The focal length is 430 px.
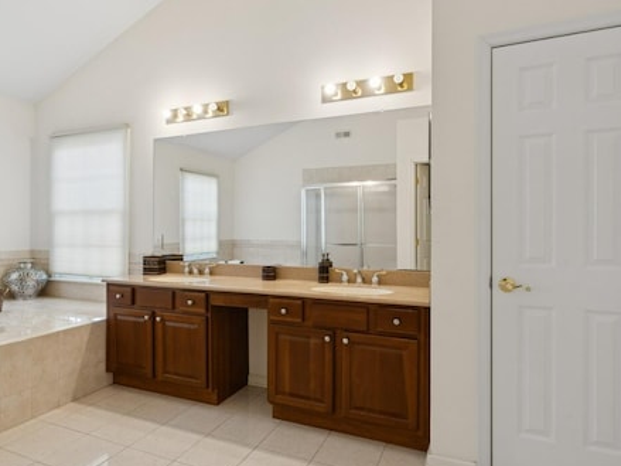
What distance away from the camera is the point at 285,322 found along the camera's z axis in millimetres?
2708

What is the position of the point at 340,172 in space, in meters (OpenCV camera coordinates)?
(0.20, -0.44, 3.11)

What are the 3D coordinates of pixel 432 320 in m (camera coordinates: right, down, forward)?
(0.63, 0.46, 2.34)

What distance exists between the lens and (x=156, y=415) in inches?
112

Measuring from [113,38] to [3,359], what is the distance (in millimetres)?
3002

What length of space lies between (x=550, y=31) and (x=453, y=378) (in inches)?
69.2

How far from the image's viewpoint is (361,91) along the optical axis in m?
3.01

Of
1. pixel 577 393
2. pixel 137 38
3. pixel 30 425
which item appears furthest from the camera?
pixel 137 38

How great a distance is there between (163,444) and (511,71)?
2.77 meters

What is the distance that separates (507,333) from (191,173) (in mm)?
2642

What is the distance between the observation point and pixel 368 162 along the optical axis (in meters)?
3.03

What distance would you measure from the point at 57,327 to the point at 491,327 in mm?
2892

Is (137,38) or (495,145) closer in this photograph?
(495,145)

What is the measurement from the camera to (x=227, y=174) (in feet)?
11.4

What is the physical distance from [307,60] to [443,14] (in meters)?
1.18

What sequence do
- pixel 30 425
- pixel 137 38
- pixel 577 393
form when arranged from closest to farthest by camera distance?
pixel 577 393 → pixel 30 425 → pixel 137 38

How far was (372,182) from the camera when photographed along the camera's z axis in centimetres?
301

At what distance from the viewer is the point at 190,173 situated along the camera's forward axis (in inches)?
143

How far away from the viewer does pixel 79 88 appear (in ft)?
13.5

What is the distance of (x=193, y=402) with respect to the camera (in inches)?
120

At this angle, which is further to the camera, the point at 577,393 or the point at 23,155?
the point at 23,155

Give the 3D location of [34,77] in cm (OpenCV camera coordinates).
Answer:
(-273, -154, 395)
